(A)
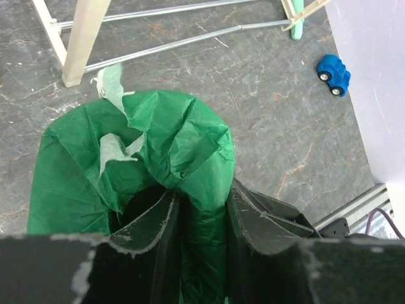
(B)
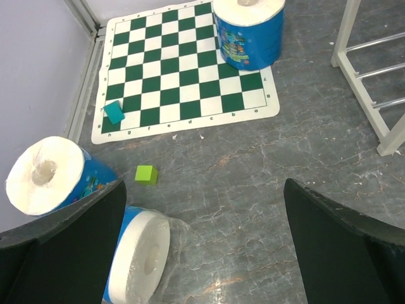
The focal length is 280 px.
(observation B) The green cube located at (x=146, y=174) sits 41.6 centimeters from the camera.
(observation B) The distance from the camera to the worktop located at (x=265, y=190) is 39.1 centimeters.
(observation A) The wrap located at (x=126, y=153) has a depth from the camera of 12.4 centimeters.
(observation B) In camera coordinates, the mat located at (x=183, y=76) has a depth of 51.7 centimeters.
